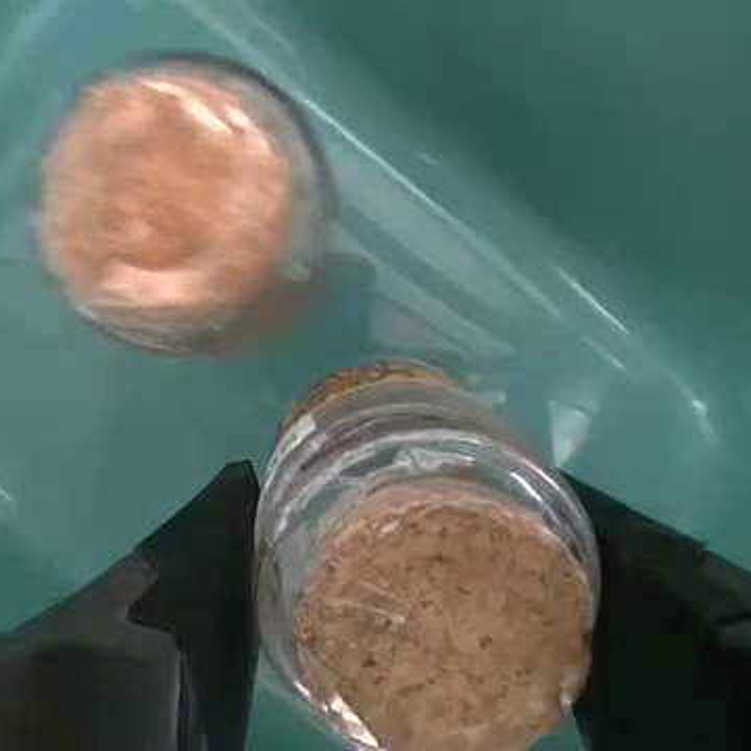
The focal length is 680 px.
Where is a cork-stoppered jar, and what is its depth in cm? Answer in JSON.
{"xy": [430, 555], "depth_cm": 7.0}
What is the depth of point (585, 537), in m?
0.075
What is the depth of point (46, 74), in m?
0.137
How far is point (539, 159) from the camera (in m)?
0.121
